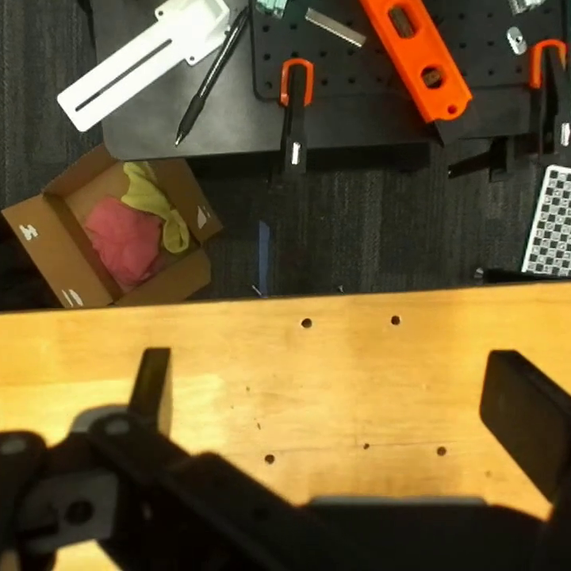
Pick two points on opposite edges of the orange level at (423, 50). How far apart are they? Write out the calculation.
Real span: about 4.7 cm
Opposite edges: (395, 66), (442, 41)
Apparent span = sqrt((442 - 395)^2 + (66 - 41)^2) = 53 px
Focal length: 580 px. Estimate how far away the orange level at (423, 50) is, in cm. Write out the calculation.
Depth = focal length * real span / apparent span = 580 * 4.7 / 53 = 51.4 cm
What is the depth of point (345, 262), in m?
1.490
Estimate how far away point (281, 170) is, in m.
0.545
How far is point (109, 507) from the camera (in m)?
0.115
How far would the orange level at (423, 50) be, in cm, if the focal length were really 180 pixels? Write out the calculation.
Depth = focal length * real span / apparent span = 180 * 4.7 / 53 = 16.0 cm
